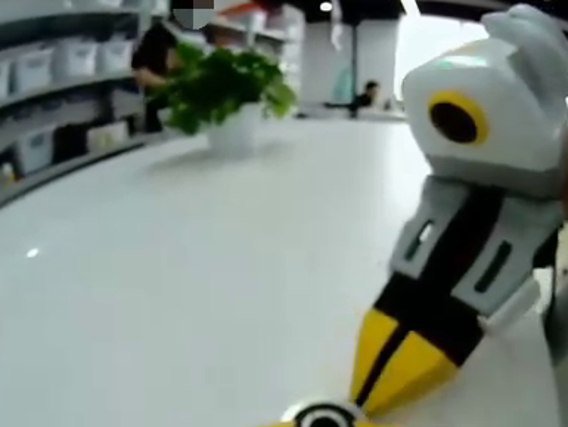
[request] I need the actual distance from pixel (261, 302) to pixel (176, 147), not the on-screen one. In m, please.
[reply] 0.966 m
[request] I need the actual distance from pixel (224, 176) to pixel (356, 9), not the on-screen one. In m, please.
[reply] 5.239 m
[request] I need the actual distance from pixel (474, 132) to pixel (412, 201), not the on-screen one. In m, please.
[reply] 0.329 m
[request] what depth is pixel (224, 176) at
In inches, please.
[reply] 22.8 in
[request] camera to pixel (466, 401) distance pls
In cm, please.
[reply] 12.5 cm
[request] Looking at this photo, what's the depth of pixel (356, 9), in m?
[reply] 4.374 m
